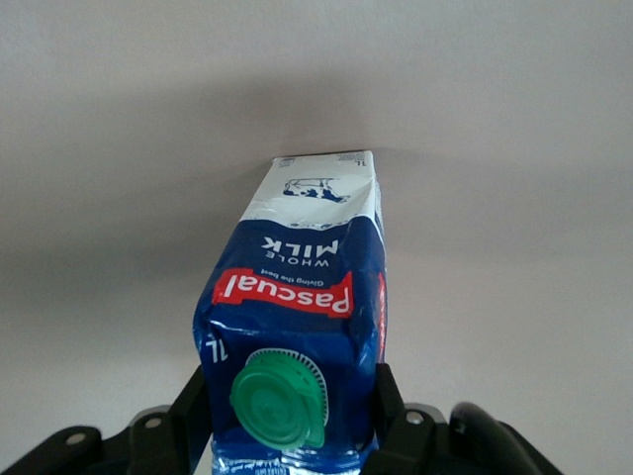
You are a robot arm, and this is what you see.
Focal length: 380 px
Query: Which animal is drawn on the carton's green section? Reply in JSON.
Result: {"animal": "cow", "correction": "the cow is on the white section, not a green one"}
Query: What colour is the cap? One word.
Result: Green
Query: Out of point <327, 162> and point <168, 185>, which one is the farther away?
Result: point <168, 185>
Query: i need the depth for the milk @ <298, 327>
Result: roughly 12.2 centimetres
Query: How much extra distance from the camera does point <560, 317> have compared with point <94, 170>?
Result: roughly 5.9 centimetres
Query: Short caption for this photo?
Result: Gripper holding a Pascual milk carton
